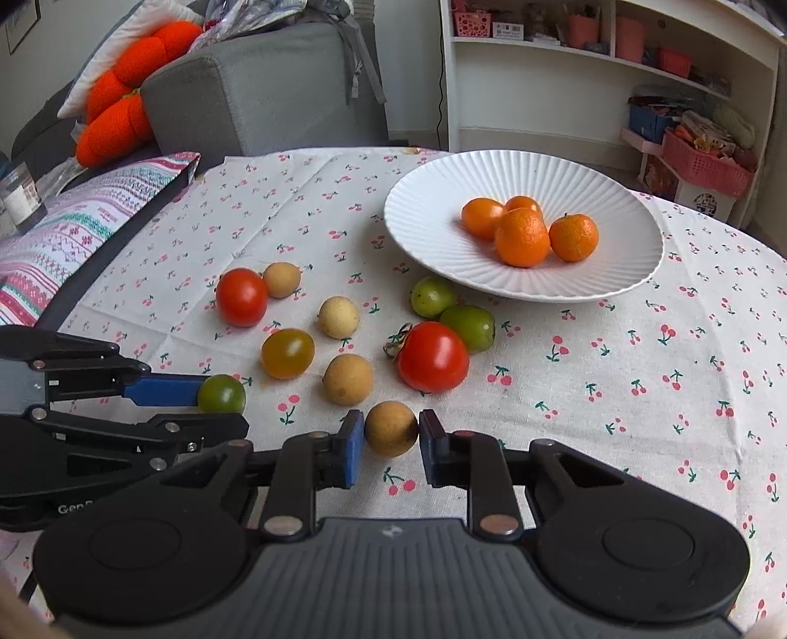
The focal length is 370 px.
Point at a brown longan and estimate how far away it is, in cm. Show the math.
Location: (391, 427)
Opposite edges: (391, 400), (391, 458)
Size in the image = 458 − 400 = 58 px
True size ≈ 2.3 cm
Depth = focal length × true size ÷ size in the image = 370 × 2.3 ÷ 58 = 14.7 cm
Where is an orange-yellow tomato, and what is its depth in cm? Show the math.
Location: (287, 353)
Opposite edges: (260, 354), (314, 354)
Size in the image = 314 − 260 = 54 px
True size ≈ 3.1 cm
Depth = focal length × true size ÷ size in the image = 370 × 3.1 ÷ 54 = 21.2 cm
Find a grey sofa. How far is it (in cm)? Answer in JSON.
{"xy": [255, 88], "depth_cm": 44.2}
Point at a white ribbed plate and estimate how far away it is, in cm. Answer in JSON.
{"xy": [432, 217], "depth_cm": 27.0}
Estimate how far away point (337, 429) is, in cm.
18.4
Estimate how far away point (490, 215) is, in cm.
25.3
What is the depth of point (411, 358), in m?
0.18
